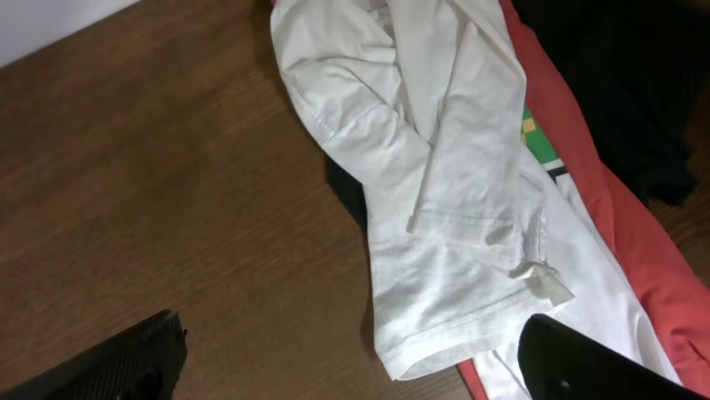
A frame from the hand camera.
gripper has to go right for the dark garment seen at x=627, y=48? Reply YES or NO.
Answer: YES
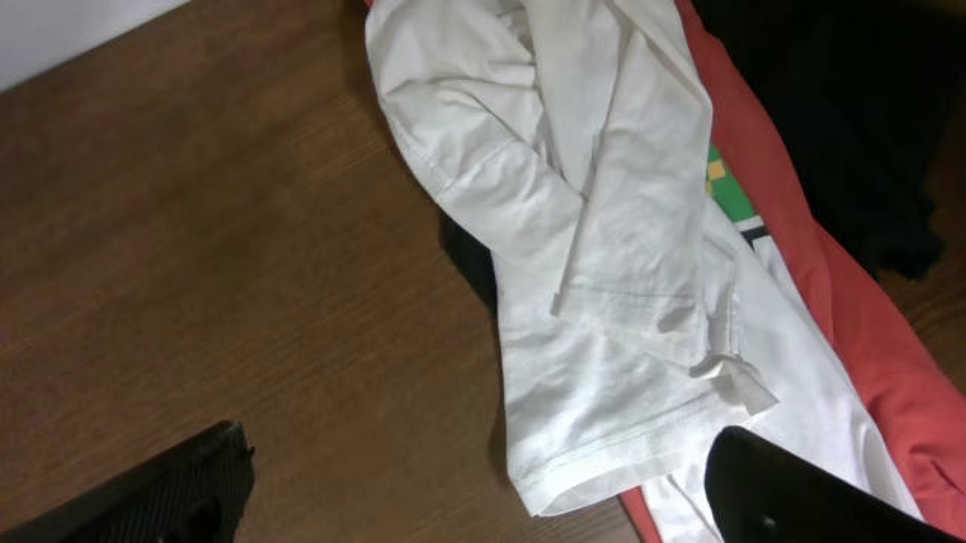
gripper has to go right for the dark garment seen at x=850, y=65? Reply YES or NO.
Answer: YES
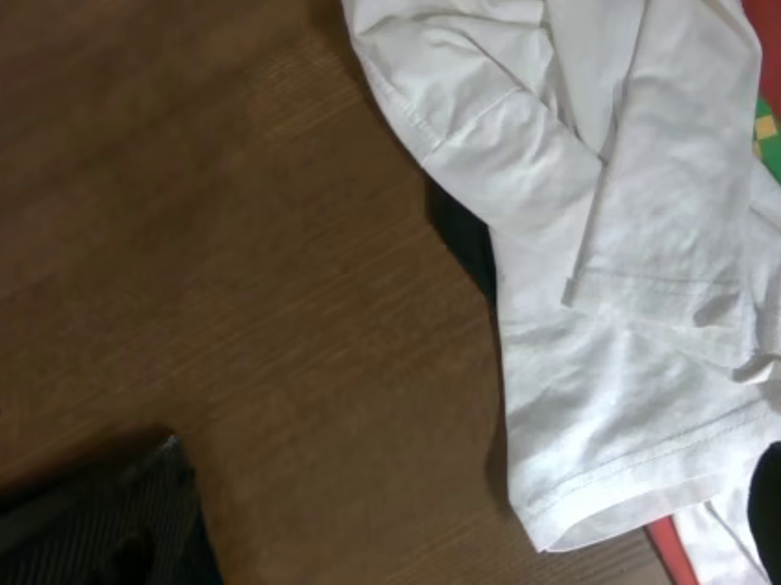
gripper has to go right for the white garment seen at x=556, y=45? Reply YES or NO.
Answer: YES
